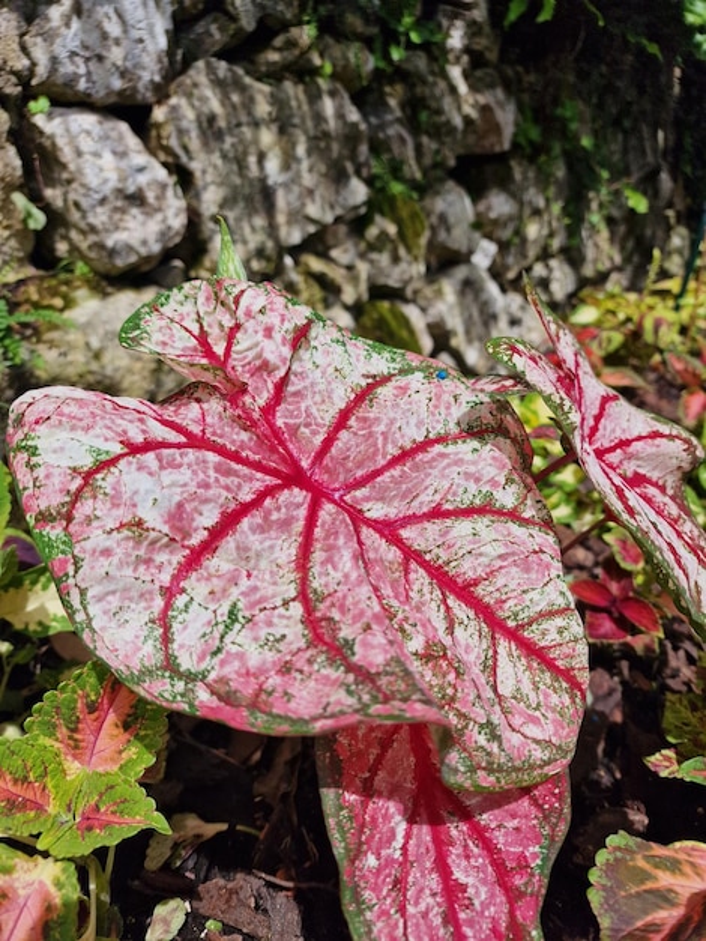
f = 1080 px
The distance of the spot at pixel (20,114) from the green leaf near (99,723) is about 0.424 m.
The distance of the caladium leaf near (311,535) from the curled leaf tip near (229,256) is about 0.177 m.
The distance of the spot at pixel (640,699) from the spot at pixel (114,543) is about 0.438 m.
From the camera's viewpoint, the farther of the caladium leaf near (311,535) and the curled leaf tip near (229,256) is the curled leaf tip.
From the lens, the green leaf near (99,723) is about 0.535 m away.
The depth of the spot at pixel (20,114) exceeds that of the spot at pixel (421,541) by 0.200 m.
